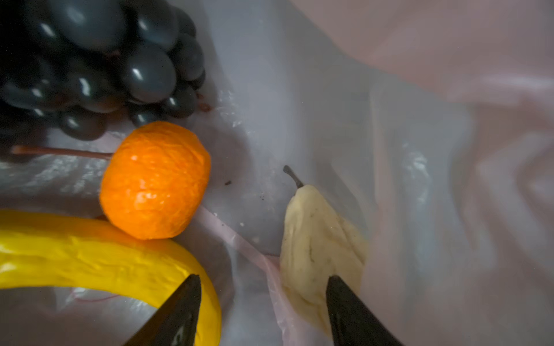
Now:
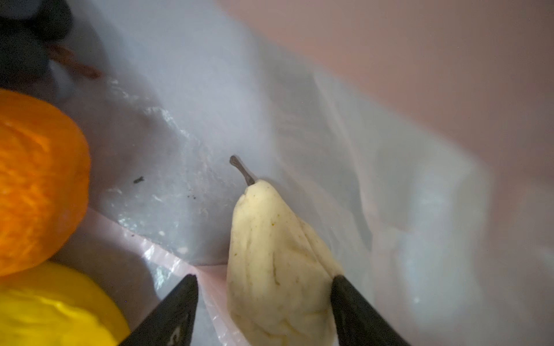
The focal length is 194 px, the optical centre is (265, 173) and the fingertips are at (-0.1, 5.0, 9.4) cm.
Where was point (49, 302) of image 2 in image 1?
[180, 269]
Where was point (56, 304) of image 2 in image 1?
[183, 271]
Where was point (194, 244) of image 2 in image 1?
[263, 234]
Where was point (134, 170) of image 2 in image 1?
[225, 176]
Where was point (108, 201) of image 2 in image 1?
[209, 198]
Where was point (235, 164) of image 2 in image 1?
[287, 172]
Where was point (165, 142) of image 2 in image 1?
[246, 155]
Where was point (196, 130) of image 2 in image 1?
[268, 145]
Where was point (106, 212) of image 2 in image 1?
[207, 206]
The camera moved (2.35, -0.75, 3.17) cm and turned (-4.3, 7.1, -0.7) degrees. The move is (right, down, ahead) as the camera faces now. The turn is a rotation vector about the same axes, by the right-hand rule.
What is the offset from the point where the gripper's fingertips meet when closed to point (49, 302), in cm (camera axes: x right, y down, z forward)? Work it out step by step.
In image 1: (180, 269)
Lens distortion: small
Without the rotation = (180, 269) rotated by (4.3, -7.1, 0.7) degrees = (152, 256)
Shift in x = 152 - 49 = 103 px
Pixels from centre = 152 - 265 = -113 px
Depth = (focal length * move right - pixels from centre * move ahead) / shift = (194 * 2.35 - (-113) * 3.17) / 103 = (455.9 - (-358.21)) / 103 = 814.11 / 103 = 7.9 cm
Right of the camera: about -8.8 cm
Down from the camera: about 4.9 cm
Offset = (right, down, depth) - fingertips = (-8.8, 4.9, 7.9) - (-0.1, 5.0, 9.4) = (-8.7, -0.1, -1.5) cm
Between the fingers? no
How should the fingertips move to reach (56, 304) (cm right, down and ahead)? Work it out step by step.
In image 1: (183, 271)
Lens distortion: small
Without the rotation = (183, 271) rotated by (4.3, -7.1, 0.7) degrees = (155, 258)
Shift in x = 155 - 56 = 99 px
Pixels from centre = 155 - 265 = -110 px
Depth = (focal length * move right - pixels from centre * move ahead) / shift = (194 * 2.35 - (-110) * 3.17) / 99 = (455.9 - (-348.7)) / 99 = 804.6 / 99 = 8.1 cm
Right of the camera: about -8.8 cm
Down from the camera: about 5.2 cm
Offset = (right, down, depth) - fingertips = (-8.8, 5.2, 8.1) - (-0.1, 5.0, 9.4) = (-8.7, 0.2, -1.3) cm
Between the fingers? no
